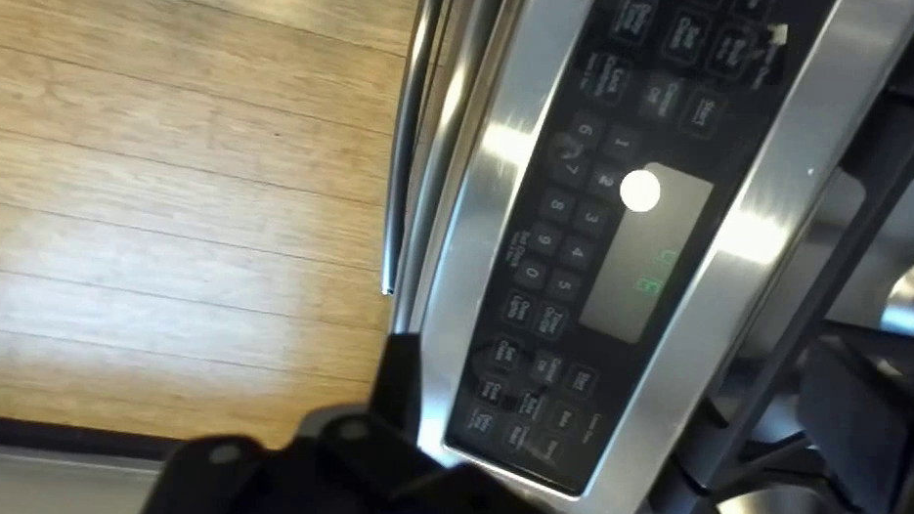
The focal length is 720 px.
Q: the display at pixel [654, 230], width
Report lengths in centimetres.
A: 3.2 cm
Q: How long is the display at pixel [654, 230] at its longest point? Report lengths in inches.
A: 3.5 in
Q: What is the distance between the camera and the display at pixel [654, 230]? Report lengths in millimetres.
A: 333 mm
